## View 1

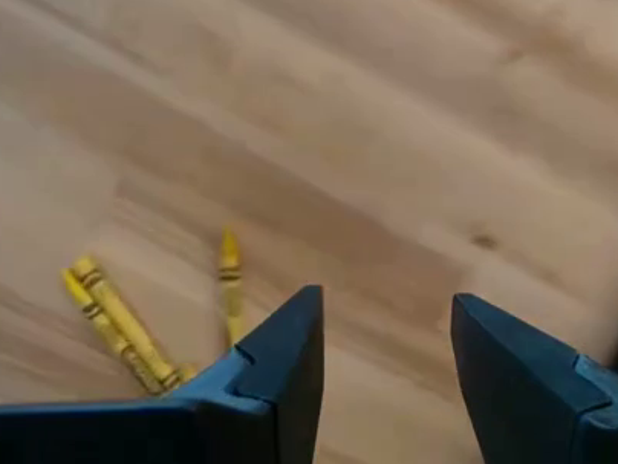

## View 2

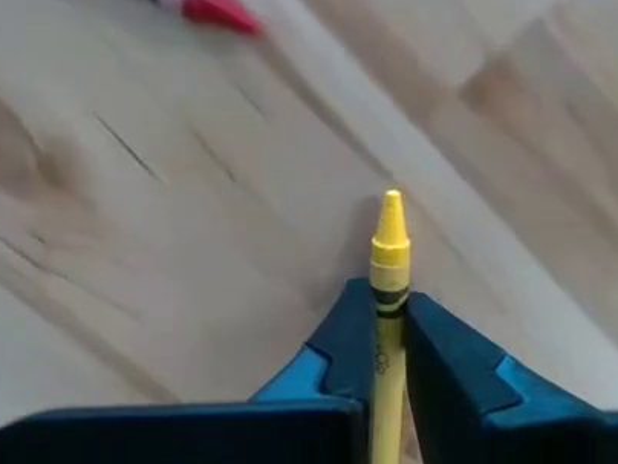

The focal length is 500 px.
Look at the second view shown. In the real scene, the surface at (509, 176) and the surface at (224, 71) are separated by 5.2 cm, point to point.
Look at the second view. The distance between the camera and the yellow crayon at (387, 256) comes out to 9.1 cm.
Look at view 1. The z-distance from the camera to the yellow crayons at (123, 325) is 24.6 cm.
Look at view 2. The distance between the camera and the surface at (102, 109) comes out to 8.7 cm.
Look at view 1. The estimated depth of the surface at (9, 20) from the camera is 23.2 cm.
